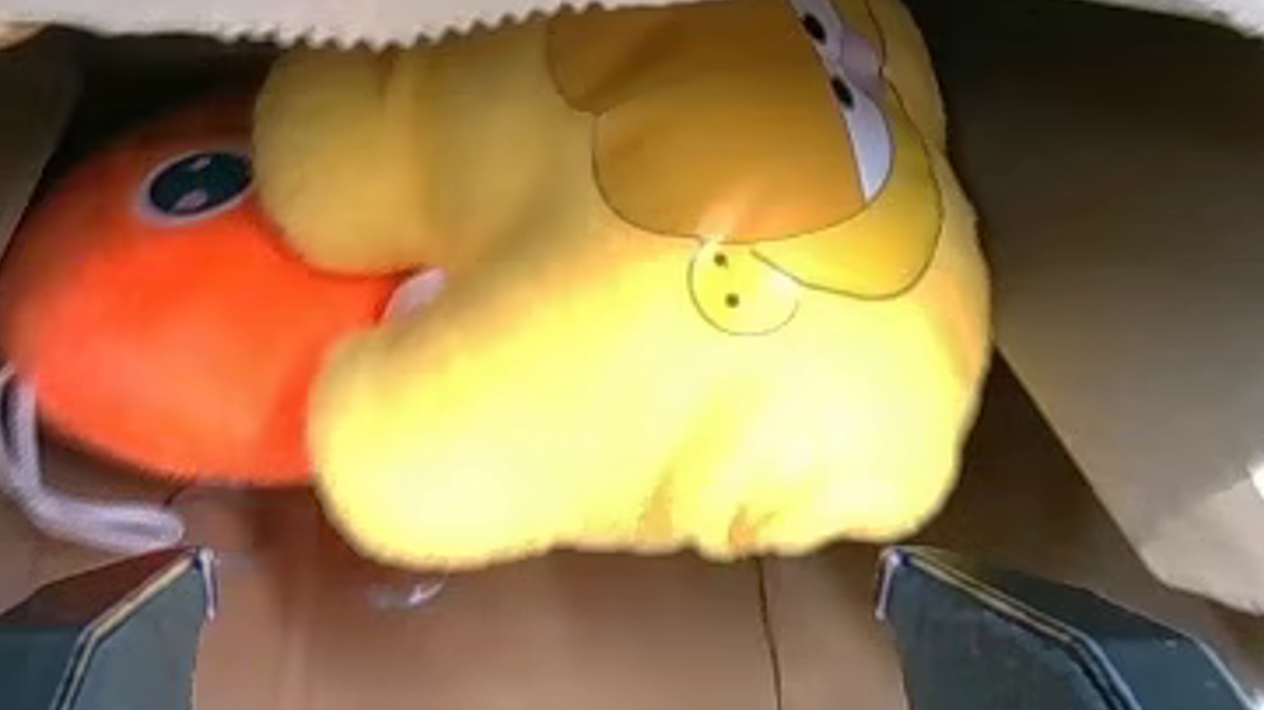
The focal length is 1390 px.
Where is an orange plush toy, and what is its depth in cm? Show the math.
Pixel: (162, 323)
Edges: (46, 196), (279, 484)
Apparent size = sqrt((279 - 46)**2 + (484 - 196)**2) = 370 px
Real size ~ 5.4 cm
Distance = focal length * real size / apparent size = 1390 * 5.4 / 370 = 20.3 cm
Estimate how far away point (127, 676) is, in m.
0.08
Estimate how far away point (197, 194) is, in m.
0.19
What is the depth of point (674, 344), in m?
0.16
